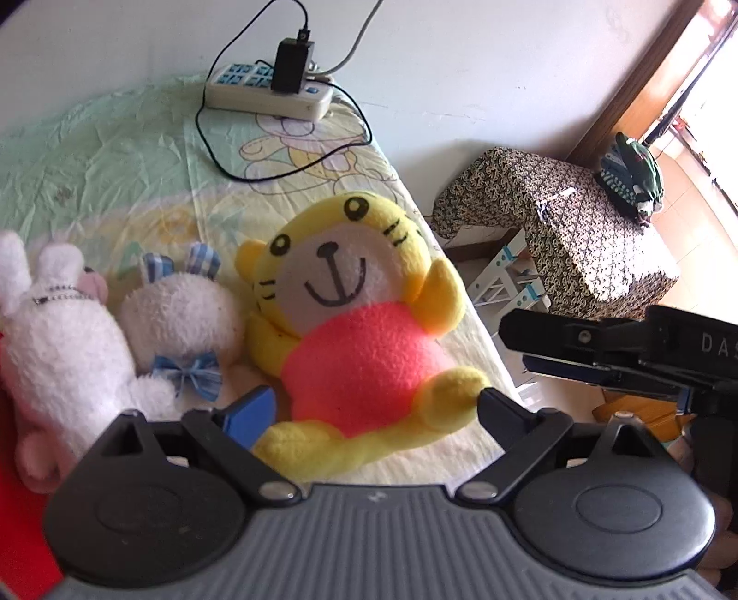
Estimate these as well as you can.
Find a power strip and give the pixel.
(269, 95)

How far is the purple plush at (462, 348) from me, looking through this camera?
I'd need a view that shows the purple plush, and this one doesn't.

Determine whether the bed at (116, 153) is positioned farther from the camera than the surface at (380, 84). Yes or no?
no

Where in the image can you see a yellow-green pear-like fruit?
No yellow-green pear-like fruit in view, so I can't say.

